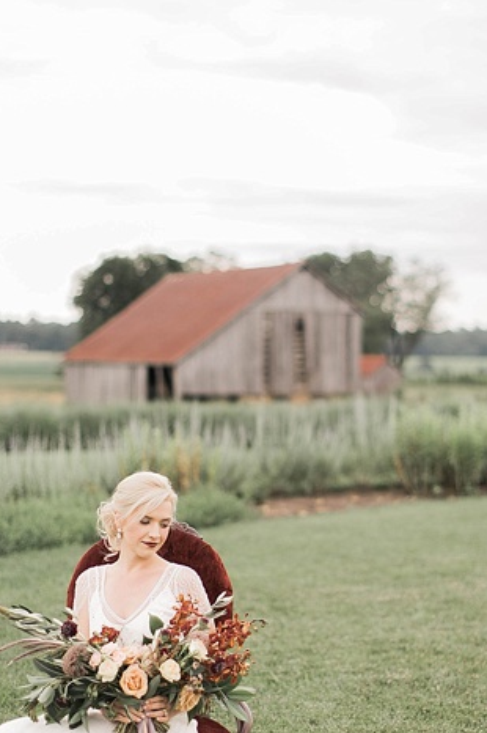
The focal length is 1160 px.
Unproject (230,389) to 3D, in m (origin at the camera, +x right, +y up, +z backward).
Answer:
(-0.36, -0.61, -30.99)

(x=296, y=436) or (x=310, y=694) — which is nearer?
(x=310, y=694)

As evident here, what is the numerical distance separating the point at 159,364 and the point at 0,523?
18881 millimetres

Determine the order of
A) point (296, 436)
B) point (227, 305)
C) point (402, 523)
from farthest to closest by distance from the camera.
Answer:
point (227, 305) → point (296, 436) → point (402, 523)

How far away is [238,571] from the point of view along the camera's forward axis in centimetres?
1015

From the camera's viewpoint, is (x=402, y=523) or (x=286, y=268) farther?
(x=286, y=268)

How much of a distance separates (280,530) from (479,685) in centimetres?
637

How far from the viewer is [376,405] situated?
19.7 metres

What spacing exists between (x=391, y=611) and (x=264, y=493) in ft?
23.7

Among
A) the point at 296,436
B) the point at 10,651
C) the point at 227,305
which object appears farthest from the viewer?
the point at 227,305

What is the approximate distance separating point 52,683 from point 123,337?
2896 centimetres

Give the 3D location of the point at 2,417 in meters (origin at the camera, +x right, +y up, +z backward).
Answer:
(-3.21, -0.68, -15.51)

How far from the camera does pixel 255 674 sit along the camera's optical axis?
6.81 metres

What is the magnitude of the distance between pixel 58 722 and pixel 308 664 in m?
3.08

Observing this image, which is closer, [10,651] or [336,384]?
[10,651]

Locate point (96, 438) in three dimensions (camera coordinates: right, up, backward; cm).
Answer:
(-212, -103, -1675)

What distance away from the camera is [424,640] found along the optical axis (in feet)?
24.5

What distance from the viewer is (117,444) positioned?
1456 cm

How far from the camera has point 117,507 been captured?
4201 mm

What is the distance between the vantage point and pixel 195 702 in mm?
4064

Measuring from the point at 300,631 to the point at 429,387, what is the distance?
3270 centimetres

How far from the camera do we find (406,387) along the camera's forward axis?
42000mm

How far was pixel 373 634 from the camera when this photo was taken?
7695 mm
